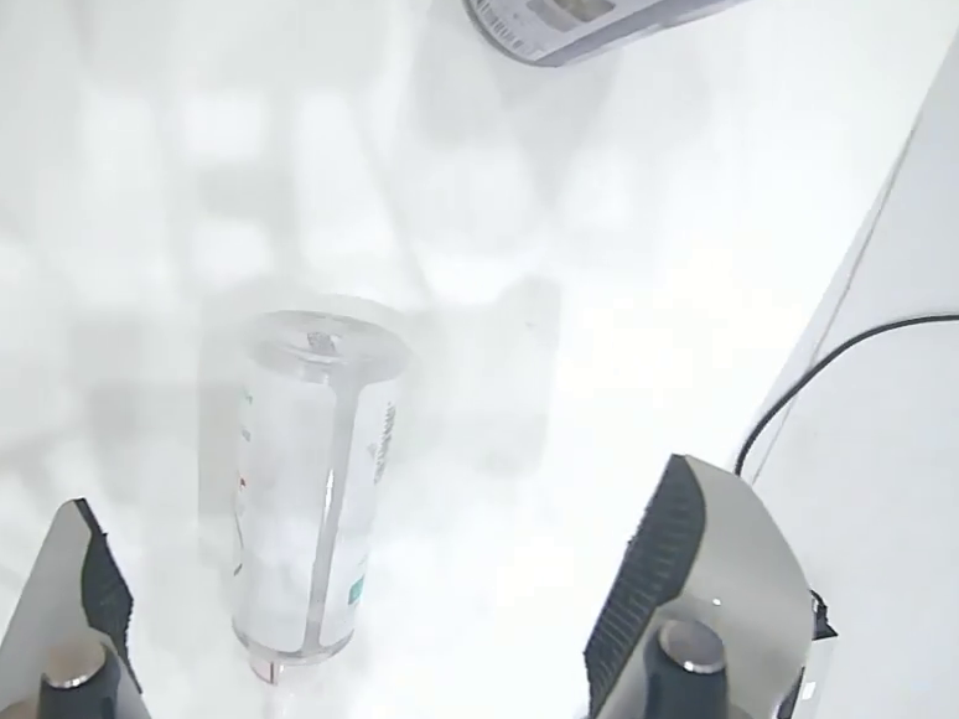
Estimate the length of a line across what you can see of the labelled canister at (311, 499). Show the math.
Actual size ≈ 3.8 cm
Edges: (235, 486), (375, 510)
Size in pixels = √((375 - 235)² + (510 - 486)²) = 142 px
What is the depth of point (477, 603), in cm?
21.1
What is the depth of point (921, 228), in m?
0.71
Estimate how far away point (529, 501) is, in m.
0.19
